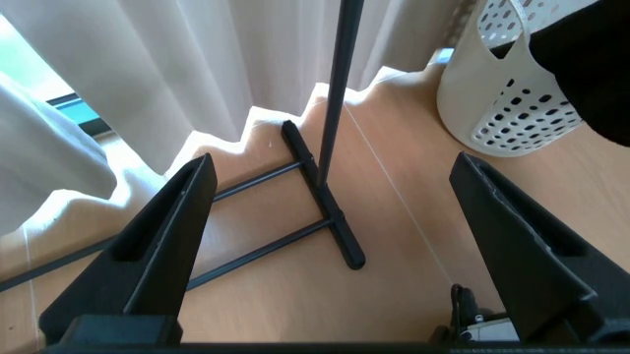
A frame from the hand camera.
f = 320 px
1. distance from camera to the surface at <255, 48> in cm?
64.3 cm.
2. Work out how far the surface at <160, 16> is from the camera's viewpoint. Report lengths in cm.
45.8 cm.
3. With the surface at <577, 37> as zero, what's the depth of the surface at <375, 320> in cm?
16.4 cm.
